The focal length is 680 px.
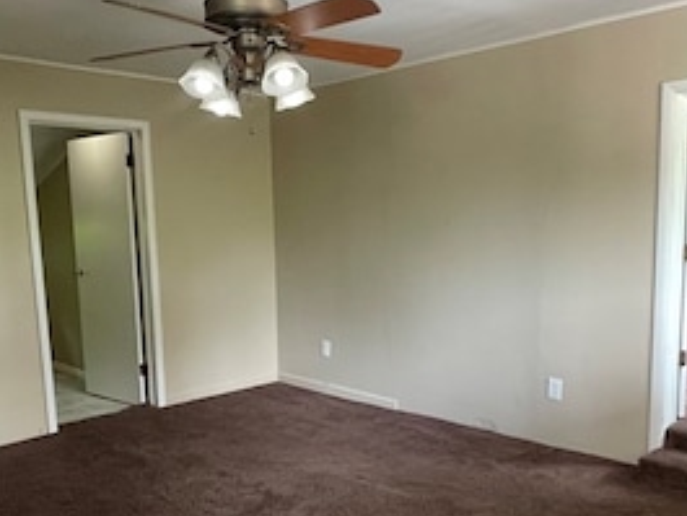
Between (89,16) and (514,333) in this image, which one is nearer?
(89,16)

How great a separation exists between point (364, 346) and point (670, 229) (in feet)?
7.44

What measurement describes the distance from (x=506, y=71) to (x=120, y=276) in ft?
9.92

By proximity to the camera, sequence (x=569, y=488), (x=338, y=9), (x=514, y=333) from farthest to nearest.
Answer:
(x=514, y=333) → (x=569, y=488) → (x=338, y=9)

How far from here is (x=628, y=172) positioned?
3.55 meters

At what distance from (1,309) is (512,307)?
309cm

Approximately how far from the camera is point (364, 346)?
4962 millimetres

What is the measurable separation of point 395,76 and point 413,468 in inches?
99.6

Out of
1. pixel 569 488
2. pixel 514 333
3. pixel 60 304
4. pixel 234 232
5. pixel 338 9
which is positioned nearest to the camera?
pixel 338 9

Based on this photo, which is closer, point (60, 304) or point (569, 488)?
point (569, 488)

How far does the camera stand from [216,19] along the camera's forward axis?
253cm

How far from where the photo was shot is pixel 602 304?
3656 millimetres

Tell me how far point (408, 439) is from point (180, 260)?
7.04 ft

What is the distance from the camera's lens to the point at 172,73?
4.80 m

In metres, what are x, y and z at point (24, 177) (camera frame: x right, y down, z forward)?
(-1.92, -0.45, 4.20)

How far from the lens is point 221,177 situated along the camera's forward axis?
5265mm

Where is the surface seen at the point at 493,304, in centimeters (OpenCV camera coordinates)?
(92, 31, 414)

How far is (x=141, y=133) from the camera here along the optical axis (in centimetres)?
481

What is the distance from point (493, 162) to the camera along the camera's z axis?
4108 mm

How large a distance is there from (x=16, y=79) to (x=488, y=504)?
3.63 metres

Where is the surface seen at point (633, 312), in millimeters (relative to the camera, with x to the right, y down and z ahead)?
(1524, 307, 3543)

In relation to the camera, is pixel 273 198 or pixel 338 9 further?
pixel 273 198

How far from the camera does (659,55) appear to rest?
3.43 metres
